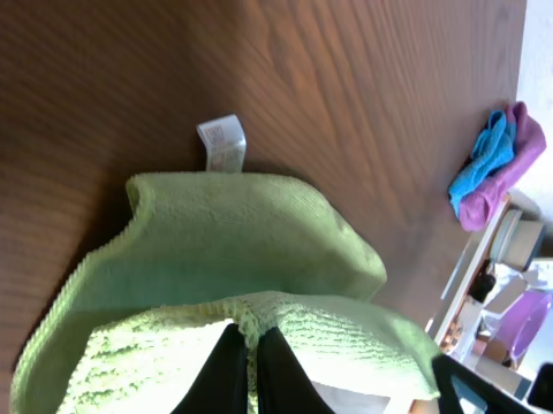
The distance between the lens and the point at (464, 280) is 109.5 cm.
Straight-line distance, the point at (66, 166) to the point at (125, 224): 3.4 cm.
From the camera's viewpoint, the closer of the point at (354, 147) and the point at (125, 224) is the point at (125, 224).
The extra depth of the point at (383, 139) over the point at (66, 166) is 19.0 cm.
The distance from the point at (383, 139) to the point at (354, 147) is 4.7 cm.
From the lens, the point at (104, 23) is about 10.9 cm away.
Seen from the camera, the point at (349, 257) lies at a depth of 28.5 cm.
From the point at (464, 280) to the point at (104, 23) it is 117.4 cm.
